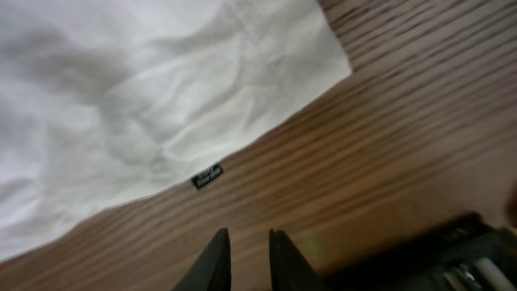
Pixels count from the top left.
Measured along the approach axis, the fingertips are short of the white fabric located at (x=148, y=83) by 0.035 meters.
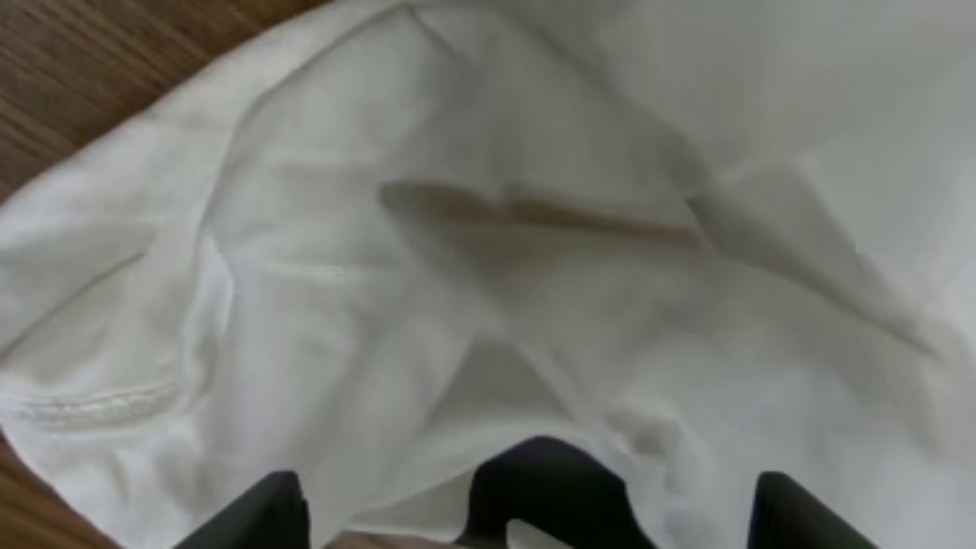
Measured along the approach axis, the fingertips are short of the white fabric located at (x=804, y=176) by 0.083 meters.
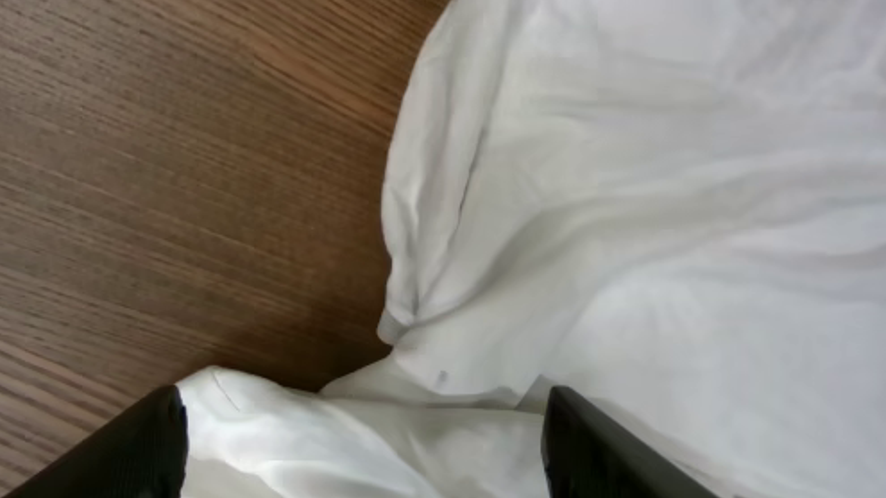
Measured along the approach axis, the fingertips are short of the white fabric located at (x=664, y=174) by 0.145 meters.
